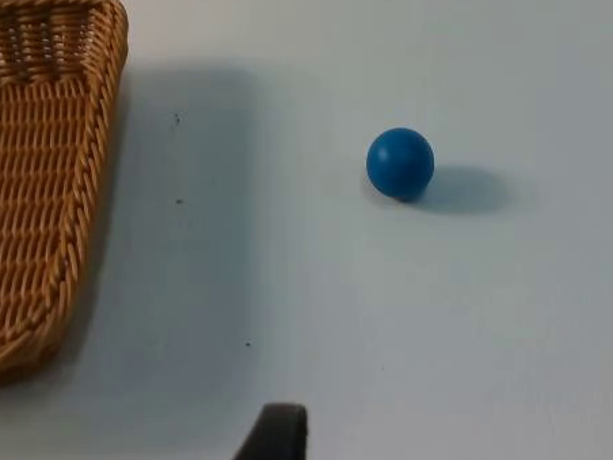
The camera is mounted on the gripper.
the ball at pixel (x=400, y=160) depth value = 49.6 centimeters.
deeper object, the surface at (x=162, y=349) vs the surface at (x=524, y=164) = The surface at (x=524, y=164).
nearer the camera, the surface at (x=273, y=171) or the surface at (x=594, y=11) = The surface at (x=273, y=171).
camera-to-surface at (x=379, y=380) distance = 43.9 centimeters.
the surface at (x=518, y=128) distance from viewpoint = 56.1 centimeters.
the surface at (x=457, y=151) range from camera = 55.1 centimeters.
